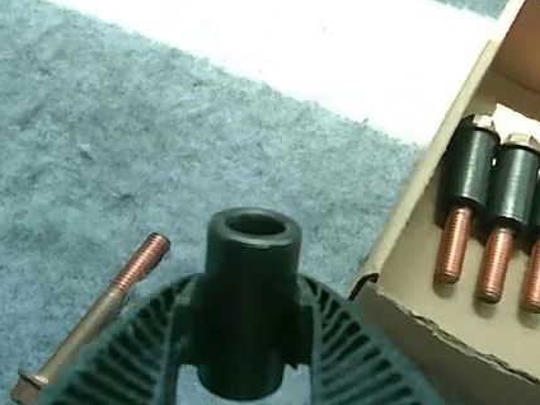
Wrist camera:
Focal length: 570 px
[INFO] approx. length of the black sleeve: 38 mm.
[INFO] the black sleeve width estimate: 19 mm.
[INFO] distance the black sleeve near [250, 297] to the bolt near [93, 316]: 114 mm.
